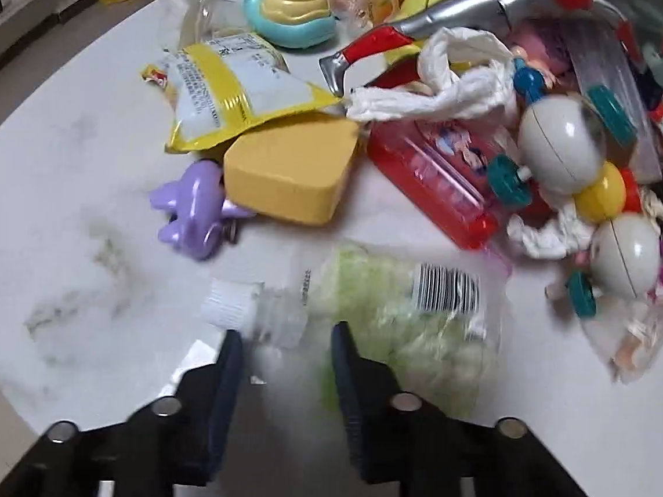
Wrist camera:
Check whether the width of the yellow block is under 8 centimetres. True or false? True.
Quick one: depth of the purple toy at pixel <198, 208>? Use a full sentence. The distance between the lens and the purple toy at pixel <198, 208> is 13.5 centimetres.
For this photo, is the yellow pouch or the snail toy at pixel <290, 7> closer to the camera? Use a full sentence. The yellow pouch and the snail toy at pixel <290, 7> differ in depth, and the closer of them is the yellow pouch.
